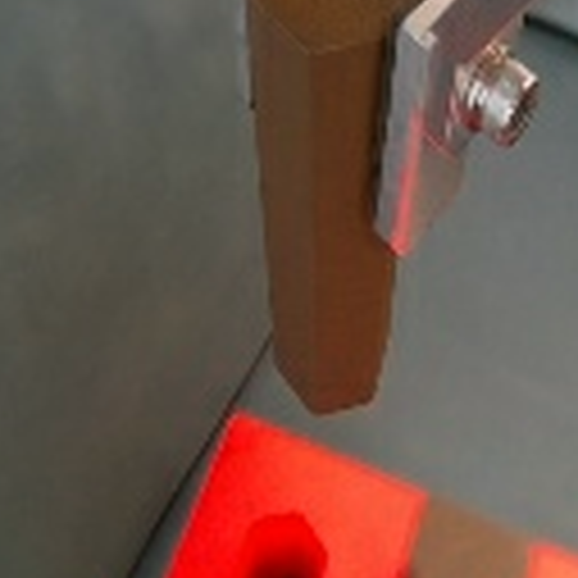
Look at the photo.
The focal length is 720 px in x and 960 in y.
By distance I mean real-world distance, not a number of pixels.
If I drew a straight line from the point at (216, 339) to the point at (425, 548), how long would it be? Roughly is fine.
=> Around 7 inches.
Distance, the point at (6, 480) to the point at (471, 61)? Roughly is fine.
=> Around 10 inches.
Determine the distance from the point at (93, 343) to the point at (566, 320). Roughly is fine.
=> Around 10 inches.
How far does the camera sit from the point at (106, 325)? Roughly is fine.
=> Around 13 inches.
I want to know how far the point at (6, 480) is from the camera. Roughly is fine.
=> Around 12 inches.
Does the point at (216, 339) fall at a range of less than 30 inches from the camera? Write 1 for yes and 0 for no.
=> 1
